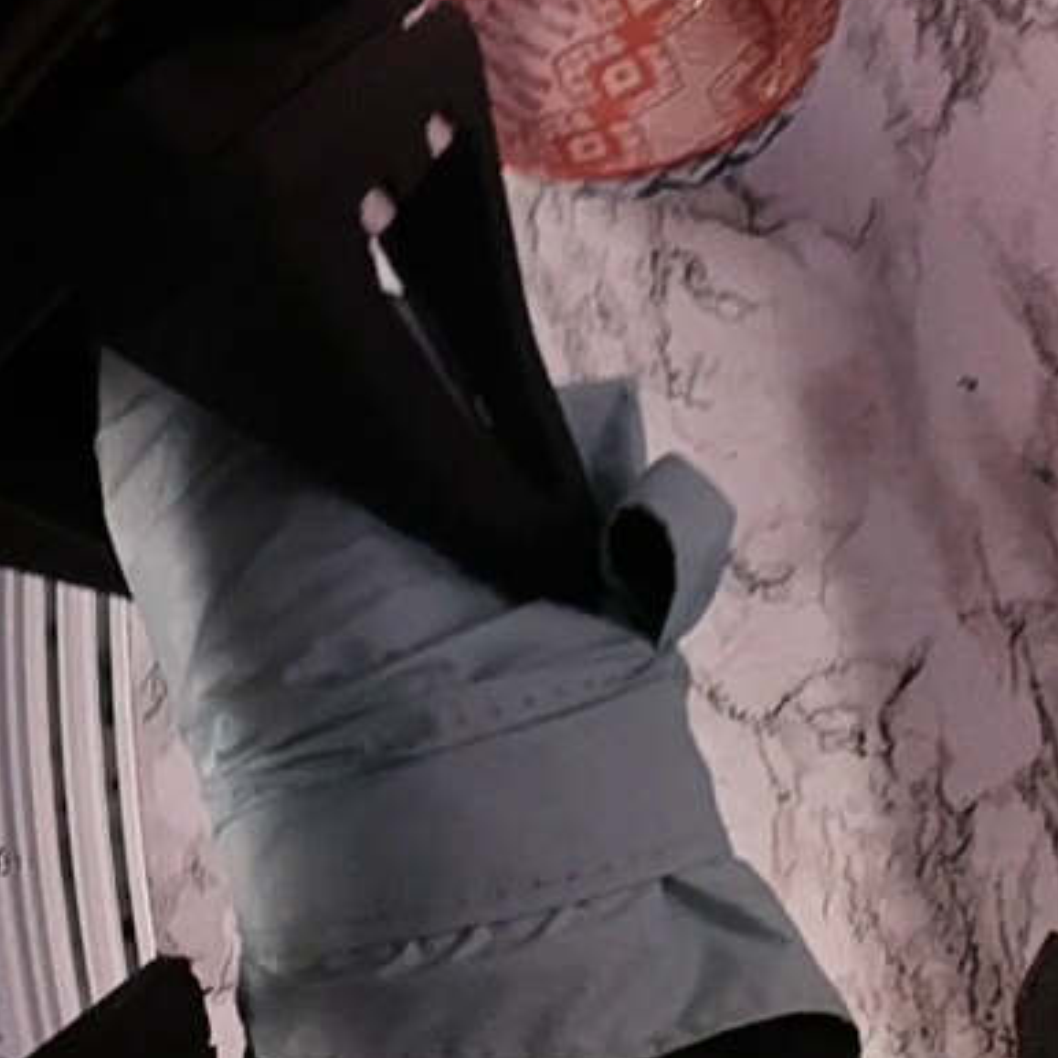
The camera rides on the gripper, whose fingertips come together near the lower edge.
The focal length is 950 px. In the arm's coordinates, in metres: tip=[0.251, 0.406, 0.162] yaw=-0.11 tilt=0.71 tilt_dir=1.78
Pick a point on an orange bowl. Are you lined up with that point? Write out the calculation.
Orange bowl: pixel (656, 26)
Spot straight below the gripper: (614, 1021)
Error right in the picture ≈ -0.016 m, ignoring height (the point only appears right of the landing spot because of the viewpoint)
Error up in the picture ≈ 0.245 m
Picture right, in the arm's axes = (cos(yaw), sin(yaw)) = (cos(-0.11), sin(-0.11)) = (0.994, -0.110)
Picture up, in the arm's axes = (-sin(yaw), cos(yaw)) = (0.110, 0.994)
Move = error right * picture right + error up * picture up = -0.016 * (0.994, -0.110) + 0.245 * (0.110, 0.994) = (0.011, 0.245) m
Goal = tip + move = (0.251, 0.406) + (0.011, 0.245) = (0.262, 0.651) m
Distance to move = sqrt(0.011^2 + 0.245^2) = 0.245 m
Lined up (within 0.02 m)? 0.245 >= 0.02, so no
